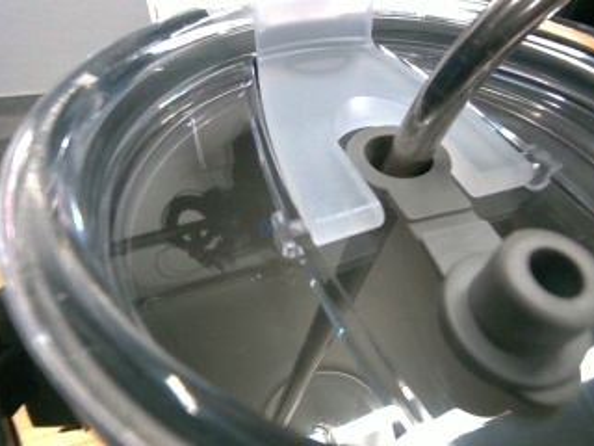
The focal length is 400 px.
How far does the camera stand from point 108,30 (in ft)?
4.49

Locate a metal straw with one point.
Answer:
[459, 75]

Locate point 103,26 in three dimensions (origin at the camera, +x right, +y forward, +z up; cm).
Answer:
(-62.4, 135.8, 63.5)

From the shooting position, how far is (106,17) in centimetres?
134.3

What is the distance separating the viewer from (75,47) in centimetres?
138.6

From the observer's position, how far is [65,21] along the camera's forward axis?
1328 millimetres

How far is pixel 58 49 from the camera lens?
4.530 feet

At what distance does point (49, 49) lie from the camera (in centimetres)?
137.6

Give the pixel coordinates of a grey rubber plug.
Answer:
[524,298]

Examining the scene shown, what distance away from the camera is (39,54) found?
1382mm

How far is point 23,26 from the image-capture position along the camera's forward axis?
131.9 cm
